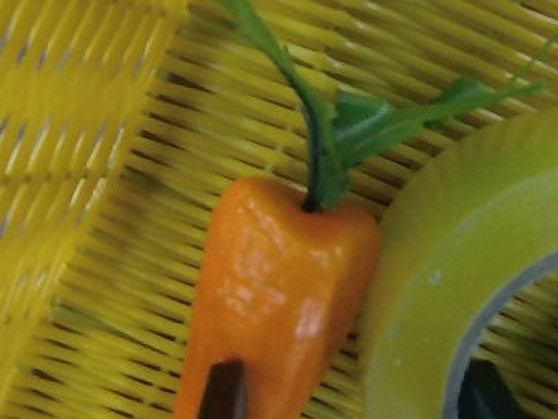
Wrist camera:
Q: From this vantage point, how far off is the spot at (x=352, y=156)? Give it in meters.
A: 0.165 meters
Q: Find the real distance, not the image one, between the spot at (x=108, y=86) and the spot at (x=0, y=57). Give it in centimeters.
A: 3.4 centimeters
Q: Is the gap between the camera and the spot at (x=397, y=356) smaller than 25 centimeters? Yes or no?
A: Yes
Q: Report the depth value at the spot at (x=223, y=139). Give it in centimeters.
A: 17.1 centimeters
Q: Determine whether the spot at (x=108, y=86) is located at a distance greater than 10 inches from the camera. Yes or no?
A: No
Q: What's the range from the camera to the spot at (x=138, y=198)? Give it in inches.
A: 6.9 inches
